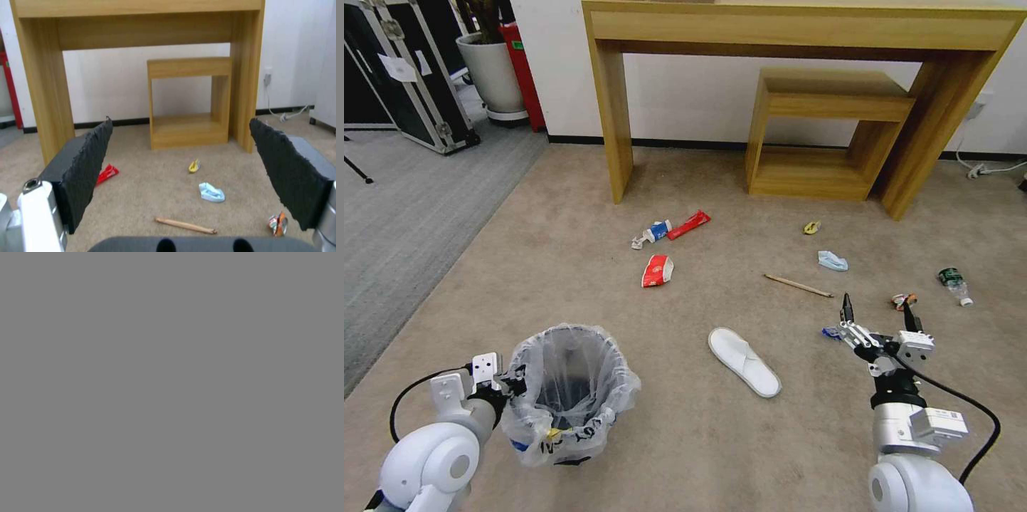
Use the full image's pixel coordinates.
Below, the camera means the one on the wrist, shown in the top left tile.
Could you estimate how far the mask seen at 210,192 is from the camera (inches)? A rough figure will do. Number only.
31
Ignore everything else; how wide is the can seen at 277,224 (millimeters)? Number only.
75
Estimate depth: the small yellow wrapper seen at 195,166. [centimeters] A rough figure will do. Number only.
100
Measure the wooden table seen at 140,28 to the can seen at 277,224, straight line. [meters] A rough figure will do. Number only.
1.21
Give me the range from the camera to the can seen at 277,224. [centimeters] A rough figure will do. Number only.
62
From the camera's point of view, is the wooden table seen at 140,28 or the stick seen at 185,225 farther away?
wooden table
